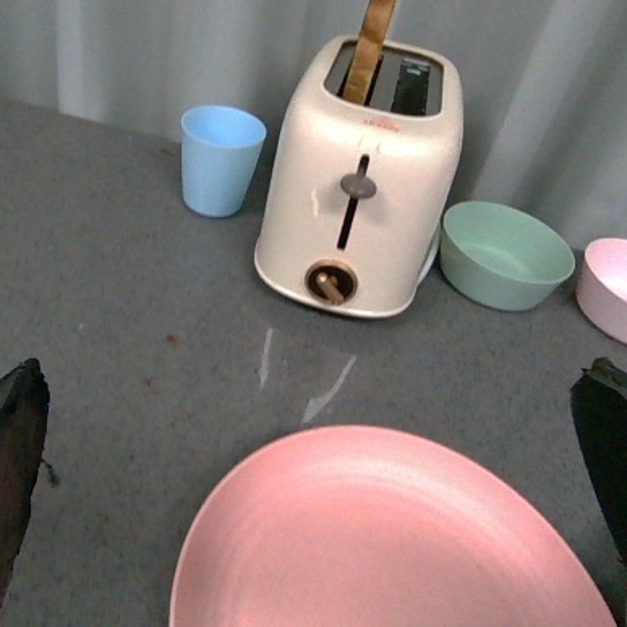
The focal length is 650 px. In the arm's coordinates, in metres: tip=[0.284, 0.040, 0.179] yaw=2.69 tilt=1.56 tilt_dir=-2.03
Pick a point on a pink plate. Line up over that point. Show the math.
Pink plate: pixel (344, 525)
Going straight down, the gripper lands: below the picture
Error right in the picture ≈ 0.087 m
Error up in the picture ≈ 0.169 m
Picture right, in the arm's axes = (cos(yaw), sin(yaw)) = (cos(2.69), sin(2.69)) = (-0.900, 0.436)
Picture up, in the arm's axes = (-sin(yaw), cos(yaw)) = (-0.436, -0.900)
Move = error right × picture right + error up × picture up = 0.087 × (-0.900, 0.436) + 0.169 × (-0.436, -0.900) = (-0.152, -0.114) m
New position = tip + move = (0.284, 0.040) + (-0.152, -0.114) = (0.132, -0.074) m
Distance to move = √((-0.152)² + (-0.114)²) = 0.190 m
Lined up before the move (within 0.02 m)? 0.190 ≥ 0.02, so no
